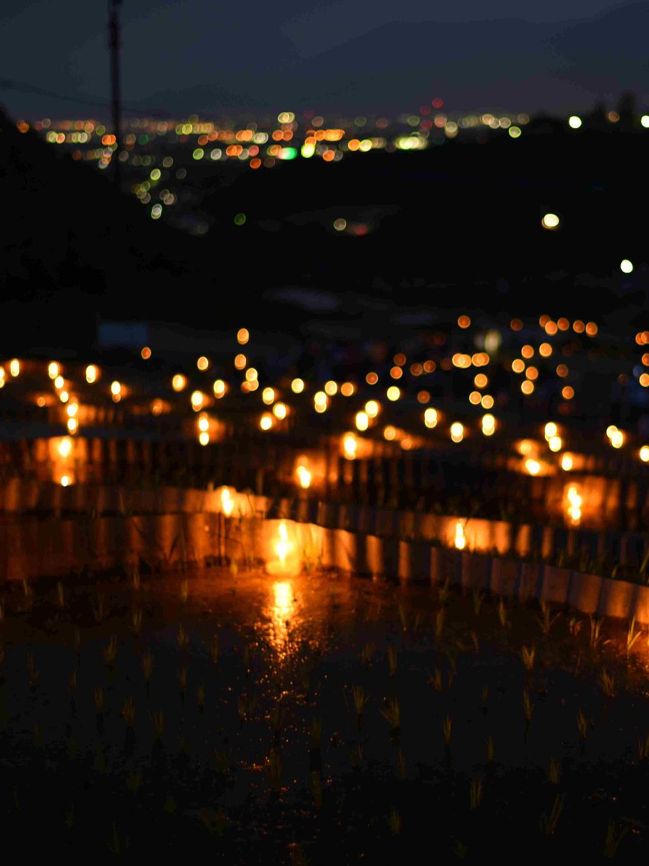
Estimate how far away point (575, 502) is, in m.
10.922
